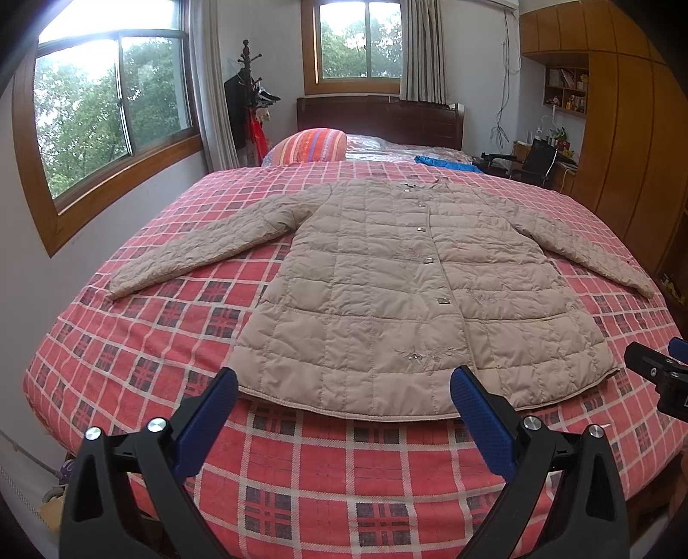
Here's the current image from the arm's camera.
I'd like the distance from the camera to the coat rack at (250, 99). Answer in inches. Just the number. 69.4
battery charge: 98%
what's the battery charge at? 98%
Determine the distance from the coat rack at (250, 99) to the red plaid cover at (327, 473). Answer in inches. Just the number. 100.6
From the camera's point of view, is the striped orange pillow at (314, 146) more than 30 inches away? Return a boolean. True
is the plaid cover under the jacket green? no, the plaid cover is mostly red.
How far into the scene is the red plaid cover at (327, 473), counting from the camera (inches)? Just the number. 7.2
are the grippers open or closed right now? they look open
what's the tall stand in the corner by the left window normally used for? hanging coats and hats
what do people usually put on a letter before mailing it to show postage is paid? a stamp
